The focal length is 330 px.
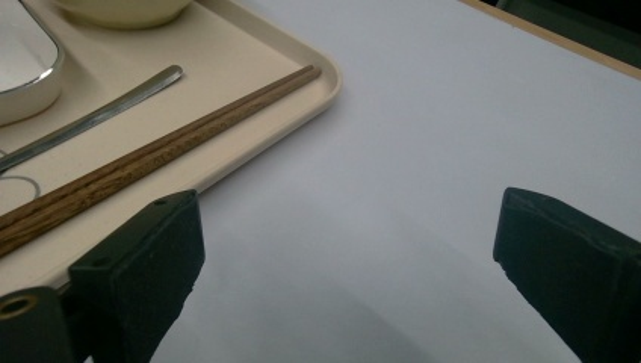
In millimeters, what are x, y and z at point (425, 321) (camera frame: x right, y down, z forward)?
(40, 54, 125)

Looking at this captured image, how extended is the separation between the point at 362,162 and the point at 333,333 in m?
0.087

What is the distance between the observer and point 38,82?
0.481 feet

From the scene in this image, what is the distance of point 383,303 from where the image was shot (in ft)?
0.417

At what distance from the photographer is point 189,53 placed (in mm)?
204

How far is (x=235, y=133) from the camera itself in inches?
6.60

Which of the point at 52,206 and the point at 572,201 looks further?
the point at 572,201

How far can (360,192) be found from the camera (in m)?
0.160

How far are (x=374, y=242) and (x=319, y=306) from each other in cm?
3.7

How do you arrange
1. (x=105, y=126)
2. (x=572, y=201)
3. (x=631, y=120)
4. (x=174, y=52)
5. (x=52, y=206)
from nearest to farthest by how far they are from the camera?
(x=52, y=206) → (x=105, y=126) → (x=572, y=201) → (x=174, y=52) → (x=631, y=120)

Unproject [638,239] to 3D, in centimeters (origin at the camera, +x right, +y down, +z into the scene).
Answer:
(16.6, 3.0, 17.1)

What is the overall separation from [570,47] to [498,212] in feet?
1.074

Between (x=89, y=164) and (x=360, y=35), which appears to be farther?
(x=360, y=35)

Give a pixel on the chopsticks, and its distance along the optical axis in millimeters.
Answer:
[151, 155], 144 millimeters

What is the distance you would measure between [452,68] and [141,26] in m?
0.222

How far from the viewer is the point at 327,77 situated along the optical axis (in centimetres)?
20.4

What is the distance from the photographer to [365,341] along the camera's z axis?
11.7cm

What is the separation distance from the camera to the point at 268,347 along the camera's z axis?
0.111m
